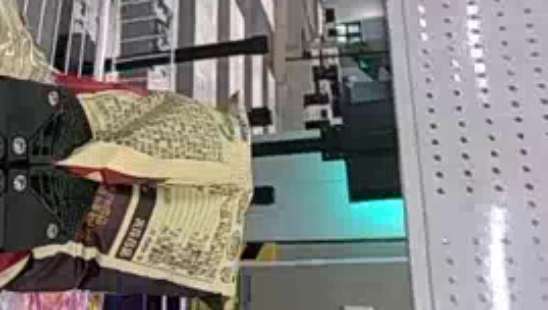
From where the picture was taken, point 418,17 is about 496 mm away.
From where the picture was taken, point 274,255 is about 2084 mm away.
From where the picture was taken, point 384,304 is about 1806 mm away.
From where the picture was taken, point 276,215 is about 2159 mm away.
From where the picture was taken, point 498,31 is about 474 mm away.
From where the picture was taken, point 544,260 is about 403 mm away.
